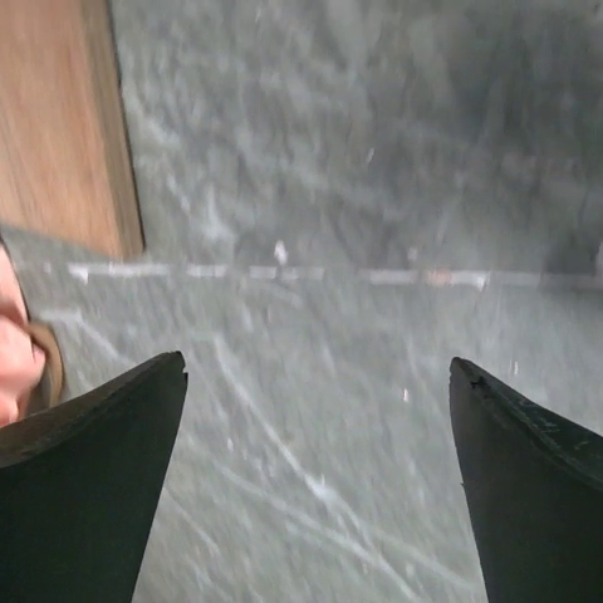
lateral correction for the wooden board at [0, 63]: left
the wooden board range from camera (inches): 10.5
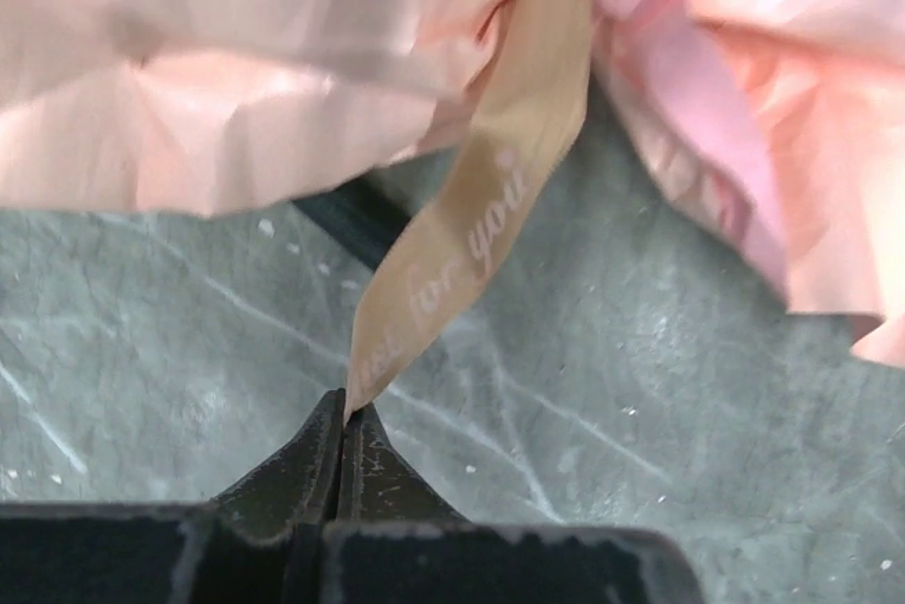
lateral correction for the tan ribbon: right
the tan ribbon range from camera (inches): 4.8
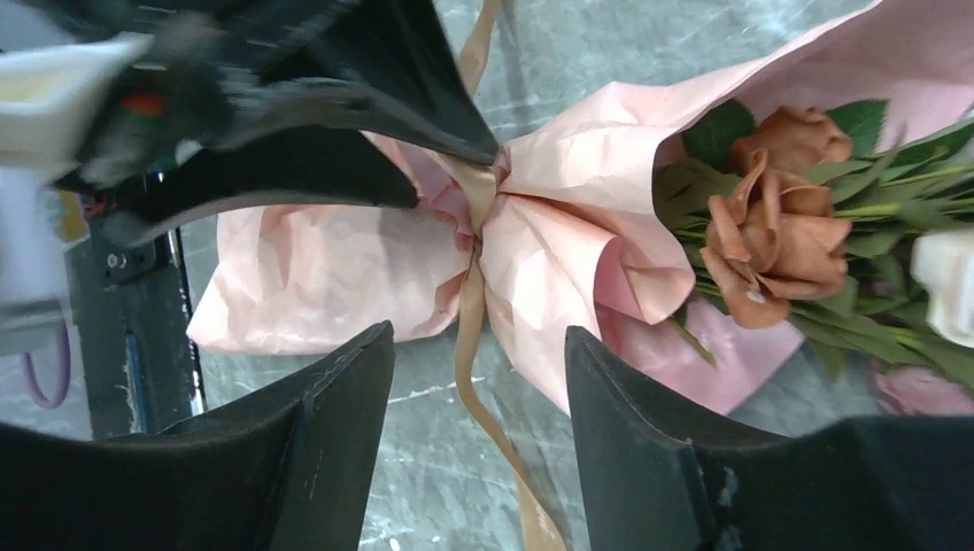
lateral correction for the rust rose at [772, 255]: right
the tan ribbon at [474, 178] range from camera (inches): 8.6
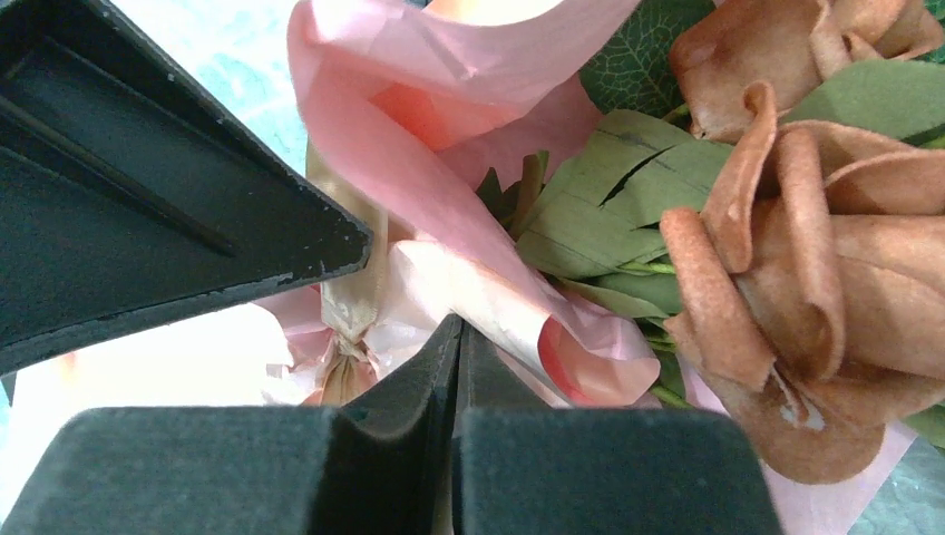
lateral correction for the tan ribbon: left
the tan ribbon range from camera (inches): 5.7
